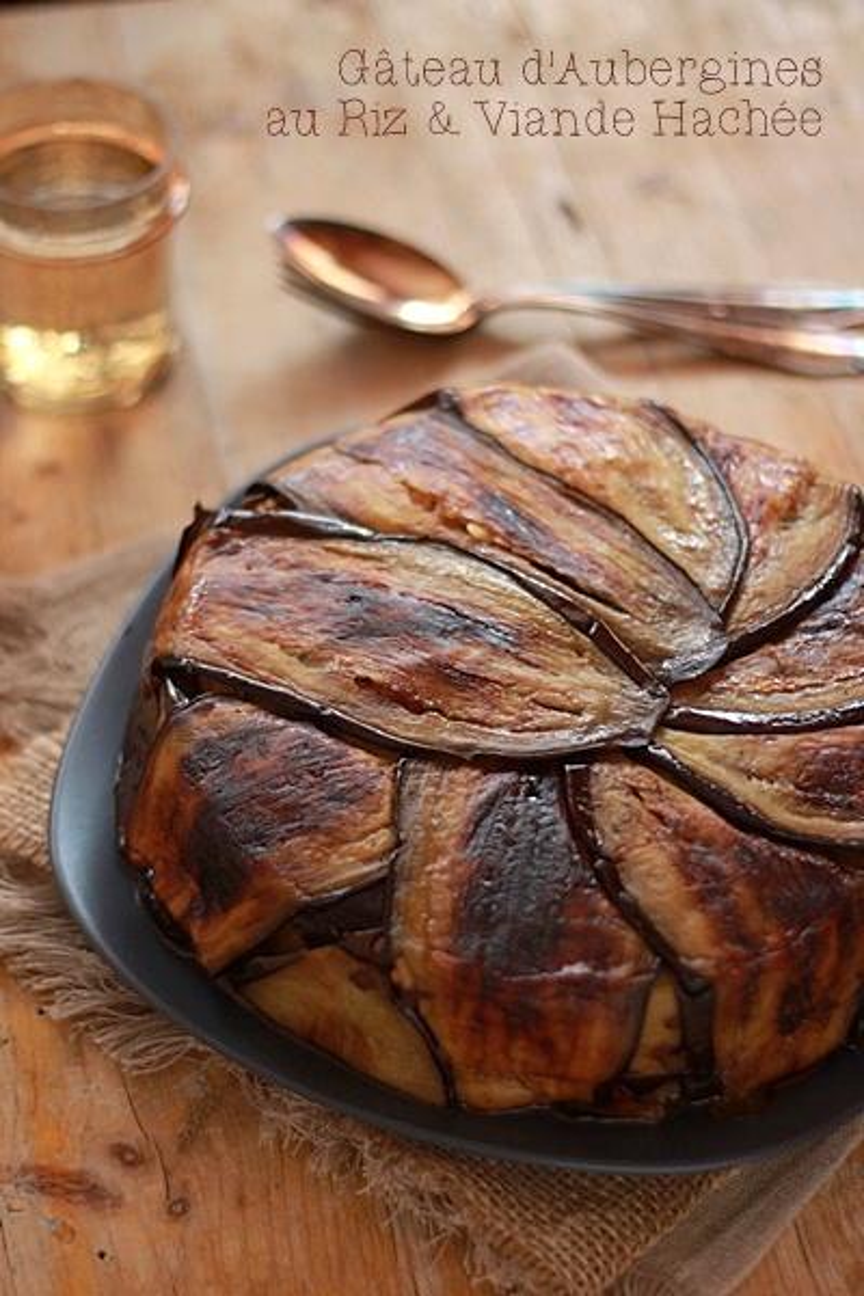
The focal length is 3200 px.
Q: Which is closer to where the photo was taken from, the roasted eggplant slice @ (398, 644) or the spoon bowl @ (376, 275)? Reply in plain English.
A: The roasted eggplant slice is closest.
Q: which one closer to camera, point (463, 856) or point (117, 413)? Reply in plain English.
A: Closer: point (463, 856)
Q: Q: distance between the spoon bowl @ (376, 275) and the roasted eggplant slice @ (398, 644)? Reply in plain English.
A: ~245 mm
